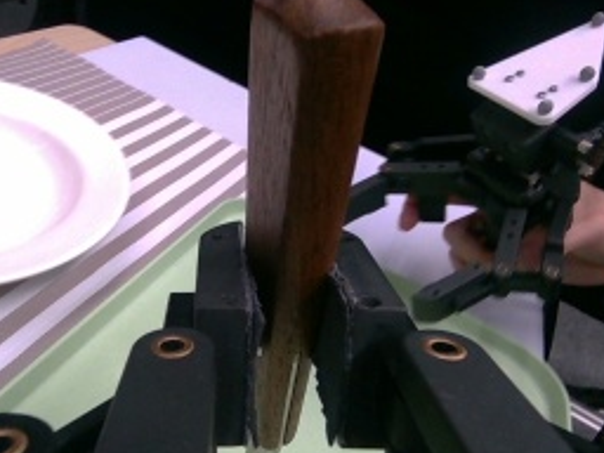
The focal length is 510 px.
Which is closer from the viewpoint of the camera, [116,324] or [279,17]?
[279,17]

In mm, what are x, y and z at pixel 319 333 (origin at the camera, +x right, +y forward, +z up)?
(3, 93, -19)

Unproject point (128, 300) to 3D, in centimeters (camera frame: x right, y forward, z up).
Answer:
(-10.0, 28.5, -4.3)

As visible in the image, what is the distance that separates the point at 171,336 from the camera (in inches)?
2.76

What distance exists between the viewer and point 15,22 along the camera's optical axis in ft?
6.72

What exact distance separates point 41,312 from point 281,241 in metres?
0.23

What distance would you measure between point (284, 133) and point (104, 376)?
8.66 inches

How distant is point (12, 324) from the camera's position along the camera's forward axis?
0.25 m

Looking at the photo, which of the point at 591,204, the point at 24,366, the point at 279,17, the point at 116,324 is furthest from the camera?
the point at 591,204

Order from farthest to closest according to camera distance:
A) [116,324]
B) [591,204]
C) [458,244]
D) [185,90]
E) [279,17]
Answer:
[185,90] → [591,204] → [458,244] → [116,324] → [279,17]

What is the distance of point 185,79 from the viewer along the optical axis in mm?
552

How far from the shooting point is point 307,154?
71mm

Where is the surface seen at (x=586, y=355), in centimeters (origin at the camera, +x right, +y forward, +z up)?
(81.3, 159.6, -37.4)

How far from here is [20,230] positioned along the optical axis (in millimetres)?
292

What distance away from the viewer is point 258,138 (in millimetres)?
82

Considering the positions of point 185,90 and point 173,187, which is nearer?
point 173,187

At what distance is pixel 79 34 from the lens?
1.911ft

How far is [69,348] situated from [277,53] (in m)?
0.23

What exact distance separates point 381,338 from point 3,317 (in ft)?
0.80

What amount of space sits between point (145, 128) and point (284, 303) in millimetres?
395

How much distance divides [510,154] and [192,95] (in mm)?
334

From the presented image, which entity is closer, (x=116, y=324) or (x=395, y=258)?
(x=116, y=324)

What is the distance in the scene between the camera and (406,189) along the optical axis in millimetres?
343
